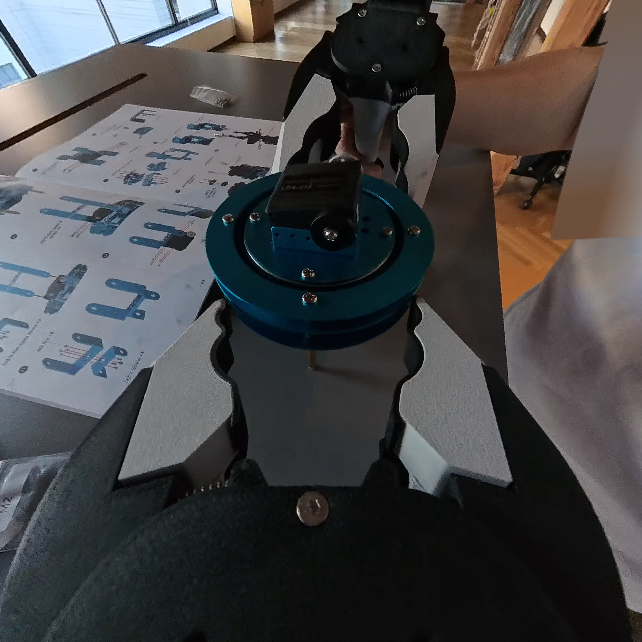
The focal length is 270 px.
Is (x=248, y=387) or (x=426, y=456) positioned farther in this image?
(x=248, y=387)

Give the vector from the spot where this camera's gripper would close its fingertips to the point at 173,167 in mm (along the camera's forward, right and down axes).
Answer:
(159, -170, -163)

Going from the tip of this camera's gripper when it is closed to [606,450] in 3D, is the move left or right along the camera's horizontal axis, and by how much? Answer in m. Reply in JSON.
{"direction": "right", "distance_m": 0.194}

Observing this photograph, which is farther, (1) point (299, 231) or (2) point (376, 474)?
(1) point (299, 231)

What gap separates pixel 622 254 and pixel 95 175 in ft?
1.63

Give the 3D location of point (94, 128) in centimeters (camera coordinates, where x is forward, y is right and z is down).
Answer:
(36.5, -30.7, -26.1)

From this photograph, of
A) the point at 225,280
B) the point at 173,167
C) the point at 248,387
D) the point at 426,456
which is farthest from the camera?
the point at 173,167

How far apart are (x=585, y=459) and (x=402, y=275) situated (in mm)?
207

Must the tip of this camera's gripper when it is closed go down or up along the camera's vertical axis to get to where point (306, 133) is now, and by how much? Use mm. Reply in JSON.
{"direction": "up", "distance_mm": 116}

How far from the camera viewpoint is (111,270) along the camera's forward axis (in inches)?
8.38

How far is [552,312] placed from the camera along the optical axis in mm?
246

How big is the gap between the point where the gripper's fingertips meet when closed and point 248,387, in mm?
76

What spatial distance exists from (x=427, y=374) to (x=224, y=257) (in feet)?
0.34

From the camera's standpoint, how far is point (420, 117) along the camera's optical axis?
0.18 m

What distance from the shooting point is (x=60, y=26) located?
9.000 ft

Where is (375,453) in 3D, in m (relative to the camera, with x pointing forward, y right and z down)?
(0.154, 0.031, 0.076)

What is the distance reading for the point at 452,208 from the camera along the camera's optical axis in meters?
0.28

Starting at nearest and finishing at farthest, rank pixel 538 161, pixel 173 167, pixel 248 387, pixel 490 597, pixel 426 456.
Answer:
pixel 490 597, pixel 426 456, pixel 248 387, pixel 173 167, pixel 538 161

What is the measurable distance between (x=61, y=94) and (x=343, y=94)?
52.3 cm

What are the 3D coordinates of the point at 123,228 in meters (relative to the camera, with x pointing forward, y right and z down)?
(0.231, -0.169, -0.079)

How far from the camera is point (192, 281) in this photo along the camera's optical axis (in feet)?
0.69

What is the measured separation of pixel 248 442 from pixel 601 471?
23.9 cm

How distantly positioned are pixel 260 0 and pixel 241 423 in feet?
23.52

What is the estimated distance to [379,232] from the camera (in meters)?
0.14

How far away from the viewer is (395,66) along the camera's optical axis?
0.18 m

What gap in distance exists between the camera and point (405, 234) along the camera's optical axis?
14.1 centimetres

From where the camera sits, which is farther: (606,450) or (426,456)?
(606,450)
